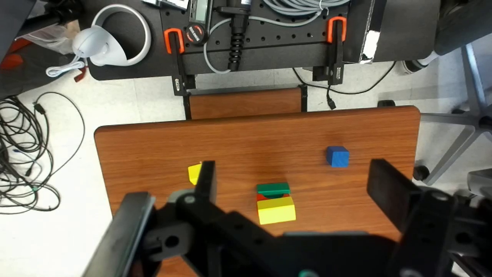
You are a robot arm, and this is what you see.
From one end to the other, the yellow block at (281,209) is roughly 6.2 centimeters.
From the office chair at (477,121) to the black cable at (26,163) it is 194.4 centimeters.
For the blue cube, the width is 3.9 centimeters.
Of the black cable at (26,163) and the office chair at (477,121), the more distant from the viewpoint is the black cable.
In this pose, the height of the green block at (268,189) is 2.7 centimeters.
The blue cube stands 3.4 centimeters high.
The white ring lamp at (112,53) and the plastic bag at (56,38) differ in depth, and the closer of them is the white ring lamp.
